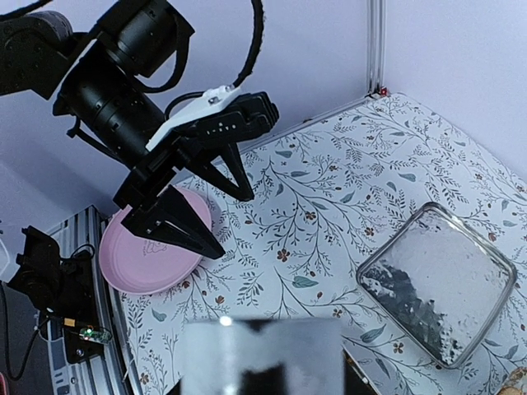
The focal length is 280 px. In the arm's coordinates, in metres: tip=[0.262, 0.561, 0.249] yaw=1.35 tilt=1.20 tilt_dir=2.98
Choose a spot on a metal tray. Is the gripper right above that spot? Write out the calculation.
Metal tray: pixel (443, 283)
Where the gripper would land: (302, 385)
Gap right in the image ≈ 0.193 m
Gap up in the image ≈ 0.095 m
Image right, in the arm's axes = (cos(yaw), sin(yaw)) = (cos(1.35), sin(1.35)) = (0.219, 0.976)
Image up, in the arm's axes = (-sin(yaw), cos(yaw)) = (-0.976, 0.219)
Move = gap right × image right + gap up × image up = 0.193 × (0.219, 0.976) + 0.095 × (-0.976, 0.219) = (-0.050, 0.209) m
Target = tip + move = (0.262, 0.561) + (-0.050, 0.209) = (0.212, 0.770) m
Length of the move = √((-0.050)² + 0.209²) = 0.215 m
Lined up (within 0.02 m)? 0.215 ≥ 0.02, so no
